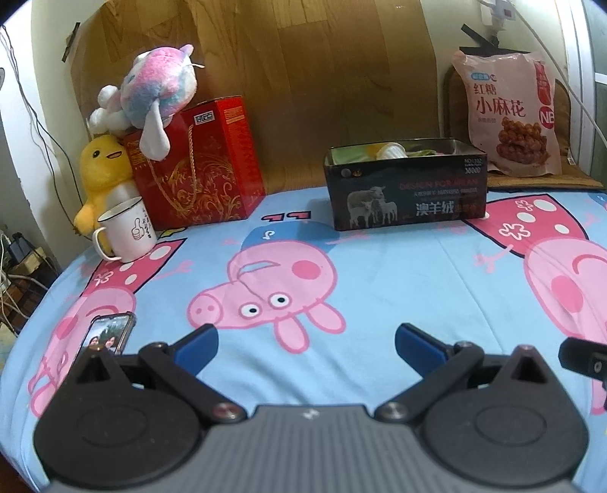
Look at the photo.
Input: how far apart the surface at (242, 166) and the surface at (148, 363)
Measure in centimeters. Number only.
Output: 39.8
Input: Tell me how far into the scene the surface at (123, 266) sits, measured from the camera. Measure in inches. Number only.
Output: 15.3
